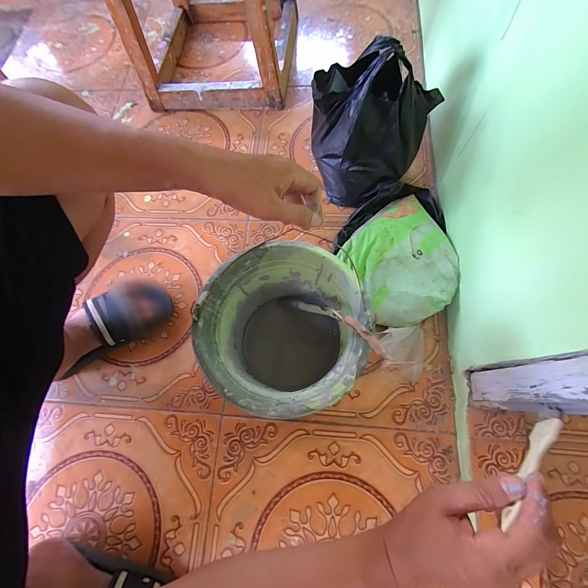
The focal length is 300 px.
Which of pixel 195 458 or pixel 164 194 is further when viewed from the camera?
pixel 164 194

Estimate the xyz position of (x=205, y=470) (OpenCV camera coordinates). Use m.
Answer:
(-0.150, 0.298, 0.516)

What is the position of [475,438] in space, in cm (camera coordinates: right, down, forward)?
(28.4, 22.6, 47.8)

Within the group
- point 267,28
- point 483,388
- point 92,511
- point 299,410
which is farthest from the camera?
point 267,28

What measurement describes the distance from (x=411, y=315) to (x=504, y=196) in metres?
0.218

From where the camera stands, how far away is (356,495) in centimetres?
48.9

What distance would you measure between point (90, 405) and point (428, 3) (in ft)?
4.103

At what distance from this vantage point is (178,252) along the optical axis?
655mm

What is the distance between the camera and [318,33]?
856 mm

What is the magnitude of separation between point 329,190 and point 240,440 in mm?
522

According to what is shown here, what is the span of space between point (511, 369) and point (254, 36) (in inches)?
30.08

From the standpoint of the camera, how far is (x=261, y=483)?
504 millimetres

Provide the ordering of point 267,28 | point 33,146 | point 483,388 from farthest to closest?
1. point 267,28
2. point 483,388
3. point 33,146

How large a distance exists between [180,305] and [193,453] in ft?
0.902

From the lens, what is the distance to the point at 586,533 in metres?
0.478

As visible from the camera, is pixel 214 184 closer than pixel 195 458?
Yes

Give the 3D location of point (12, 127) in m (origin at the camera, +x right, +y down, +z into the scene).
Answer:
(-0.219, -0.130, 0.237)

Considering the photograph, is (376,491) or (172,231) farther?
(172,231)

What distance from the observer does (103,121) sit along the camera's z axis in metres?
0.257

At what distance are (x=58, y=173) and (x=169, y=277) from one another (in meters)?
0.396

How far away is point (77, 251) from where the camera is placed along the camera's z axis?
1.158ft

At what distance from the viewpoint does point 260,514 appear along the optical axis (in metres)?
0.490

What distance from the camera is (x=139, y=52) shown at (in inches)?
26.29
